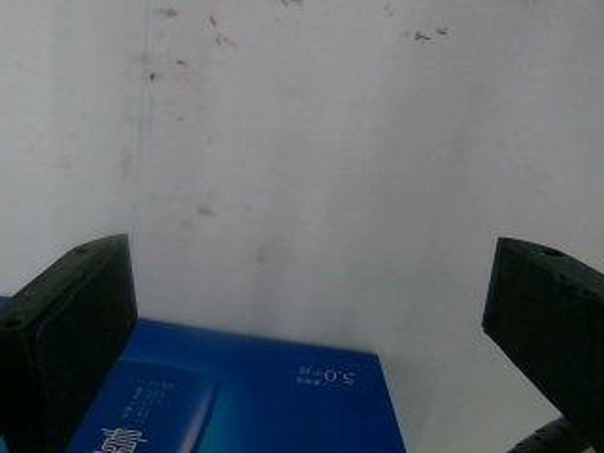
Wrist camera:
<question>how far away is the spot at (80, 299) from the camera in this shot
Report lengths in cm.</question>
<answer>7 cm</answer>
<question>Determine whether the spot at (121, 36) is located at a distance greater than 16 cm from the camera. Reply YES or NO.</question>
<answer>YES</answer>
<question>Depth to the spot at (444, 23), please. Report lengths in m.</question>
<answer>0.20 m</answer>
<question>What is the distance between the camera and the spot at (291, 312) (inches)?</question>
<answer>10 in</answer>
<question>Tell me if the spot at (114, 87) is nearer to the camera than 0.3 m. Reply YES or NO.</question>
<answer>YES</answer>
